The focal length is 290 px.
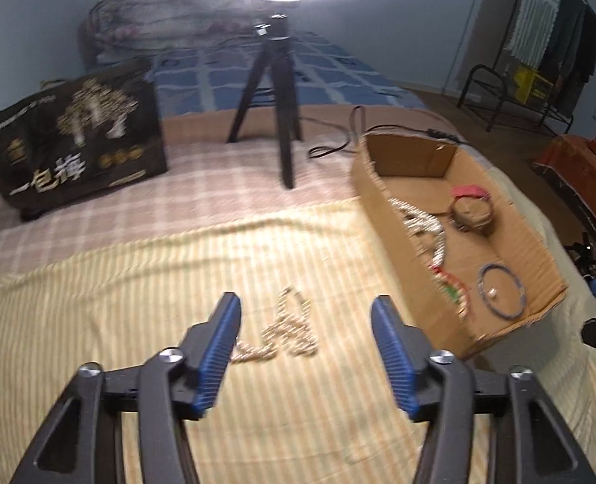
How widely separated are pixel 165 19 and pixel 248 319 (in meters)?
0.992

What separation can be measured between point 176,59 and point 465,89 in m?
1.772

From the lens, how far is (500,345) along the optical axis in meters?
0.225

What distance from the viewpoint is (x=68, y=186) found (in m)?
0.261

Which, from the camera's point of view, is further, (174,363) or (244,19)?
(244,19)

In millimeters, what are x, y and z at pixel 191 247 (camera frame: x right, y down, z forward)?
(-100, 6, 262)

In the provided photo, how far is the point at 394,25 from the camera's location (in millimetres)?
1326

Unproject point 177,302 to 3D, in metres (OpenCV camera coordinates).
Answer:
(-0.102, 0.052, 0.227)

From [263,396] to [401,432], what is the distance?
109mm

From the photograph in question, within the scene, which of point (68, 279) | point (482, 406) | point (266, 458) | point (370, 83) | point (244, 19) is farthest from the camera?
point (244, 19)

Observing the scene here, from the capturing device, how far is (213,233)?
27.5 cm

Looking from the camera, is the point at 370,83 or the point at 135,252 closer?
the point at 135,252

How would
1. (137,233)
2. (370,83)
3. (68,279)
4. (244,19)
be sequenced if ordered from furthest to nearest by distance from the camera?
(244,19) → (370,83) → (137,233) → (68,279)

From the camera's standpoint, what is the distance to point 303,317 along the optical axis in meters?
0.234

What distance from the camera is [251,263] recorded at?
260 millimetres

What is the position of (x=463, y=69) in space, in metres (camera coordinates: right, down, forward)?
(1.251, -1.284, 1.635)

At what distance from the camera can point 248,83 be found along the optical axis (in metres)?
0.316

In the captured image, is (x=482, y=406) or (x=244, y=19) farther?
(x=244, y=19)

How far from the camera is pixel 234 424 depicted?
0.172 metres

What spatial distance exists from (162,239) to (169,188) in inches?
3.35

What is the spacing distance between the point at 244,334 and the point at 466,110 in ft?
6.958

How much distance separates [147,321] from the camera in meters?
0.211

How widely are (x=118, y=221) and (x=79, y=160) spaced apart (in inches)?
3.58
